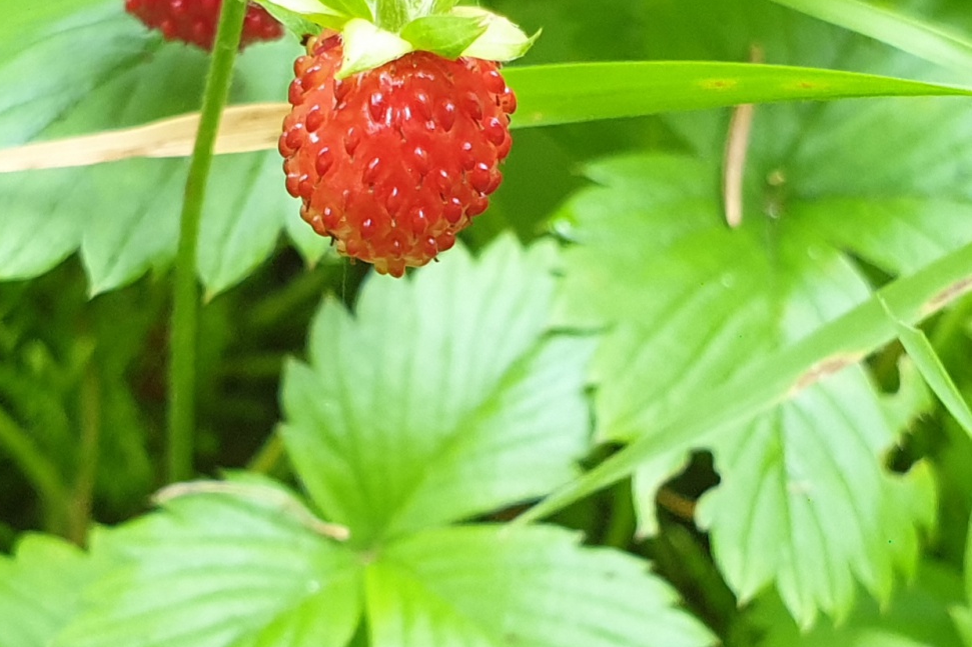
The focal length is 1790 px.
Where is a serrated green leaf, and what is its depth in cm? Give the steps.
Position in the image: (747, 315)
Opposite edges: (716, 167), (833, 611)
Size in pixels = sqrt((833 - 716)^2 + (611 - 167)^2) = 459 px
Real size: about 2.9 cm
Depth = focal length * real size / size in pixels = 1790 * 2.9 / 459 = 11.3 cm
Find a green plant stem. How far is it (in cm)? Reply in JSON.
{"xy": [204, 165], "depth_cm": 10.1}
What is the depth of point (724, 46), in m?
0.127
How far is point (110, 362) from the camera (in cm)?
14.6
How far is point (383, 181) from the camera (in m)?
0.087
